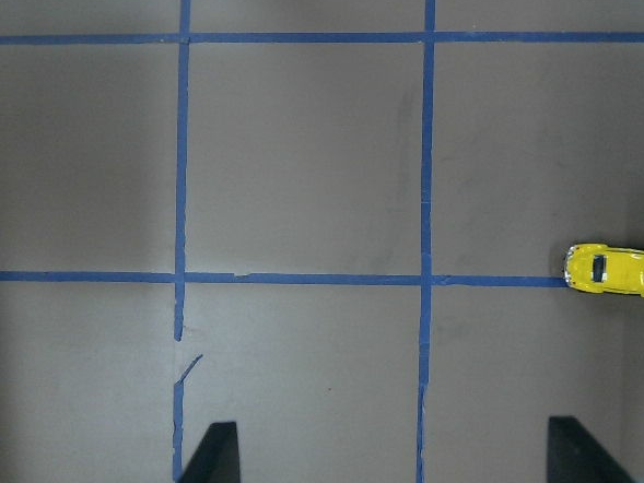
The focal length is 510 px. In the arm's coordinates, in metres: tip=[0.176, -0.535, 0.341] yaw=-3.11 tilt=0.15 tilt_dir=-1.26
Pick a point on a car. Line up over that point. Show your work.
Car: at (596, 268)
Going straight down, the gripper lands at: (380, 321)
Error right in the picture ≈ 0.203 m
Error up in the picture ≈ 0.050 m
Picture right, in the arm's axes = (cos(yaw), sin(yaw)) = (cos(-3.11), sin(-3.11)) = (-1.000, -0.032)
Picture up, in the arm's axes = (-sin(yaw), cos(yaw)) = (0.032, -1.000)
Move = error right · picture right + error up · picture up = 0.203 · (-1.000, -0.032) + 0.050 · (0.032, -1.000) = (-0.201, -0.056) m
New position = tip + move = (0.176, -0.535) + (-0.201, -0.056) = (-0.025, -0.591) m
Length of the move = √((-0.201)² + (-0.056)²) = 0.209 m
Lined up to begin with (within 0.02 m)? 0.209 ≥ 0.02, so no
